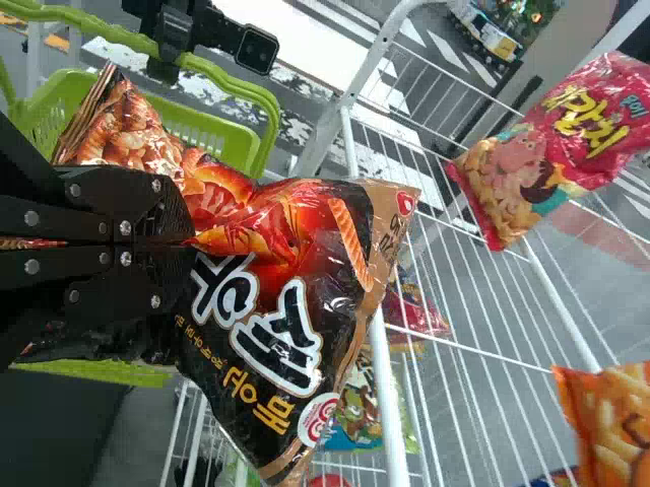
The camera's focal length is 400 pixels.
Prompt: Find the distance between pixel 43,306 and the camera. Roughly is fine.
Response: Close to 11 centimetres.

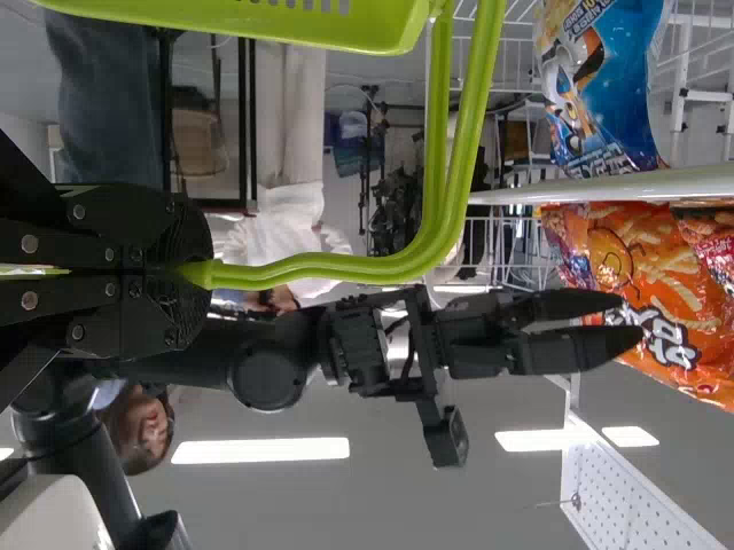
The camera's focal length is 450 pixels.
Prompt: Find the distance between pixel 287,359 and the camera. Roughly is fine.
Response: Close to 40 centimetres.

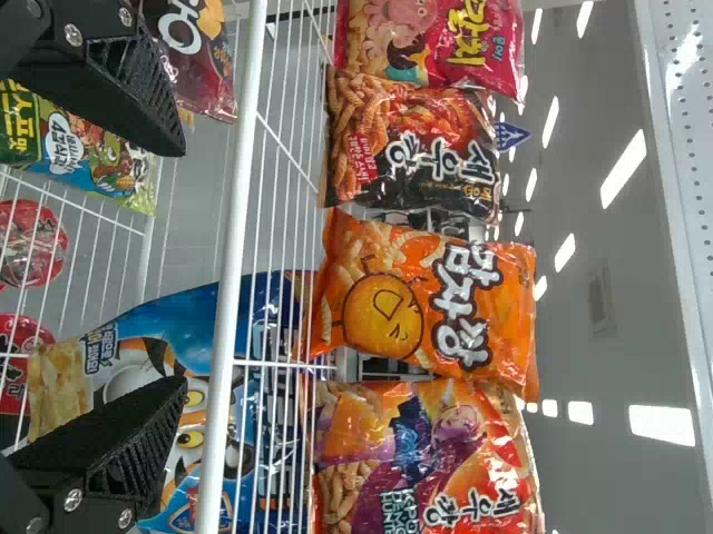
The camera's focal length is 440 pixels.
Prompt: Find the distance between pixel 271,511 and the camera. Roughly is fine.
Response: Close to 41 centimetres.

